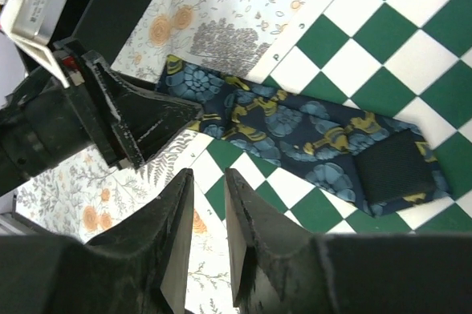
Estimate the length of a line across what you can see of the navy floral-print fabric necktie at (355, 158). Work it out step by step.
Physical size ≈ 20.3 cm
Endpoints: (204, 114), (448, 186)
Size in pixels = √((448 - 204)² + (186 - 114)²) = 254 px
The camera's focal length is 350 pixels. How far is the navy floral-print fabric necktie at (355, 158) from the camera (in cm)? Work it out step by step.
Distance from the camera = focal length × physical size / size in pixels = 350 × 20.3 / 254 = 28.0 cm
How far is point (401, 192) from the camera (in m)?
0.263
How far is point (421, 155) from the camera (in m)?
0.258
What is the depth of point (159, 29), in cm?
44.7
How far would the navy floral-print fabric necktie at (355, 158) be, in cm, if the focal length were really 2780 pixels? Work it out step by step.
Distance from the camera = focal length × physical size / size in pixels = 2780 × 20.3 / 254 = 222.2 cm
